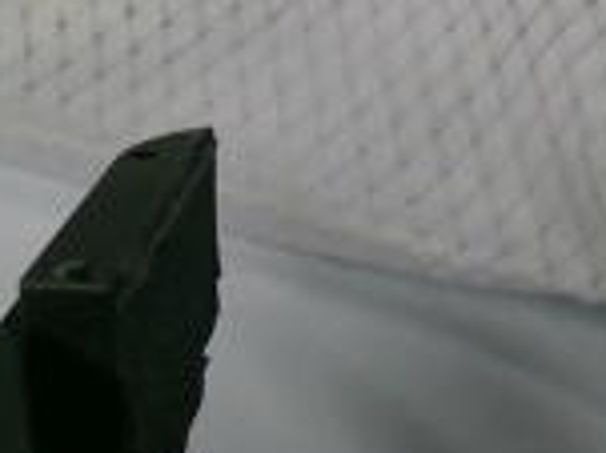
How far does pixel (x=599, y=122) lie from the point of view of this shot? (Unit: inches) Approximately 5.4in.
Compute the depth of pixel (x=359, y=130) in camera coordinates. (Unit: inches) Approximately 5.9in.
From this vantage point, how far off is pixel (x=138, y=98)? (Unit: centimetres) Approximately 16.1cm.
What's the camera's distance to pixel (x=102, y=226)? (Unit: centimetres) Approximately 8.0cm.
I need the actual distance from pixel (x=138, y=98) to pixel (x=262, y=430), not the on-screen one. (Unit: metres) Approximately 0.065m.
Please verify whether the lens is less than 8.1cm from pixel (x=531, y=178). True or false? False.
